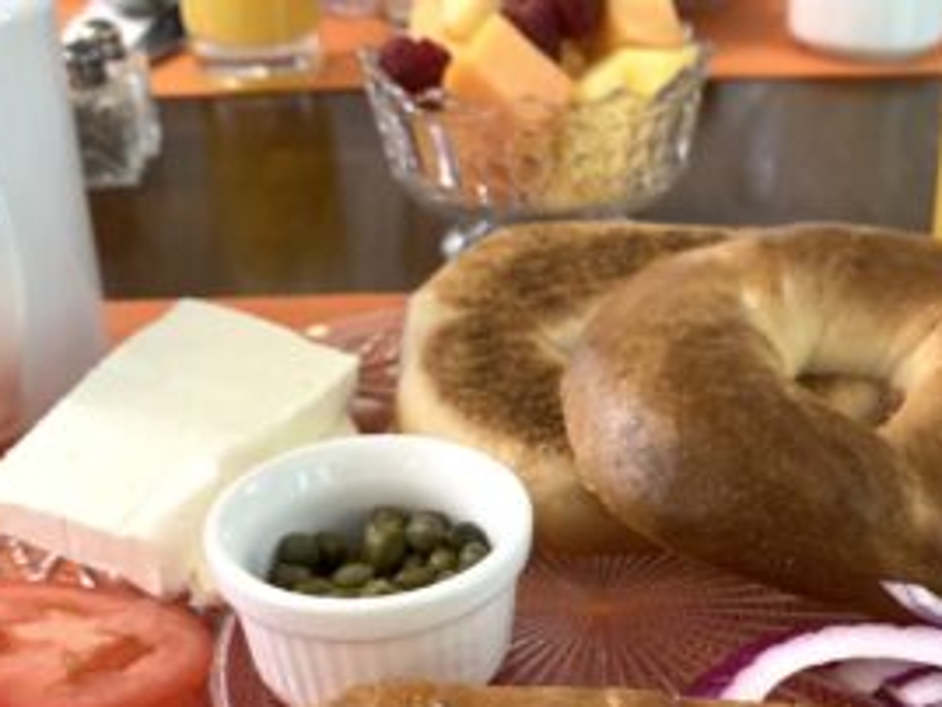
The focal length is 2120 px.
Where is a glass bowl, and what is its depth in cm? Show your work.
Location: (534, 152)
Endpoints: (386, 155), (691, 141)
Apparent size = sqrt((691 - 386)**2 + (155 - 141)**2) = 305 px
Physical size ~ 8.1 cm
Depth = focal length * physical size / apparent size = 2120 * 8.1 / 305 = 56.3 cm
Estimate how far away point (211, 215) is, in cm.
59.3
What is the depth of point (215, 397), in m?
0.453
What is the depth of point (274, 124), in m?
0.658
